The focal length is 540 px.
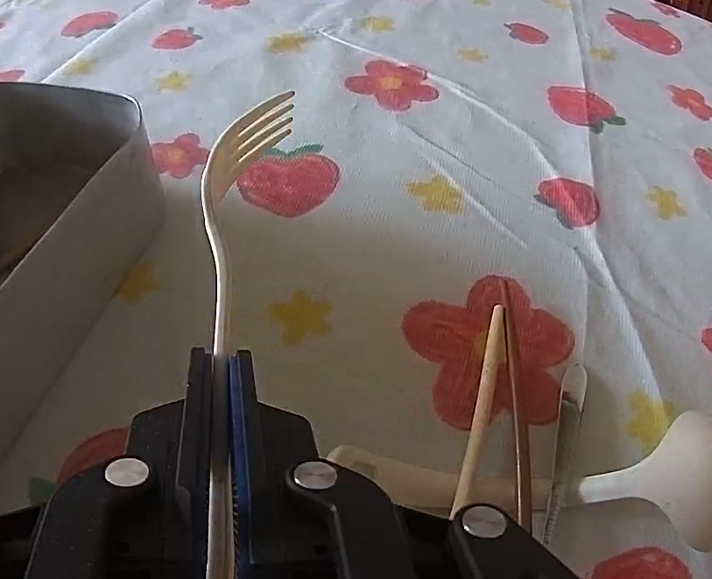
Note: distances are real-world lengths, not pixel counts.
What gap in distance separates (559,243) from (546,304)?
3.7cm

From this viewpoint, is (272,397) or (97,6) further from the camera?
(97,6)

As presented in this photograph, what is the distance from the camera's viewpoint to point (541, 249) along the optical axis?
235 millimetres

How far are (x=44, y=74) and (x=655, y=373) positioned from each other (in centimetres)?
41.0

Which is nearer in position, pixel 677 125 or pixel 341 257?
pixel 341 257

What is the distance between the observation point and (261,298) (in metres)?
0.21

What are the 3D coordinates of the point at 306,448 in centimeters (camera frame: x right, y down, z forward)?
(-0.8, 2.9, 9.5)

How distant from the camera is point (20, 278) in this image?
0.473 feet

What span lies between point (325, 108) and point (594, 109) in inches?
6.89

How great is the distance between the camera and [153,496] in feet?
0.25

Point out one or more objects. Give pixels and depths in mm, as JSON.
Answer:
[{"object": "desk", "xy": [486, 64], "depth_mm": 335}]

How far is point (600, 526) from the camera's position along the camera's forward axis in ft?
0.53

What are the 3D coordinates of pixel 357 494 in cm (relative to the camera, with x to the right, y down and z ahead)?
(0.2, 3.2, 8.0)

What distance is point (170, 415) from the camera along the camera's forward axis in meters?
0.10

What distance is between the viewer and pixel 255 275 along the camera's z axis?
21.7 cm

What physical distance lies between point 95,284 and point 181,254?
0.04m

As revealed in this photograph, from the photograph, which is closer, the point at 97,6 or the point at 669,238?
the point at 669,238

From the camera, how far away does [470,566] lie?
68 mm
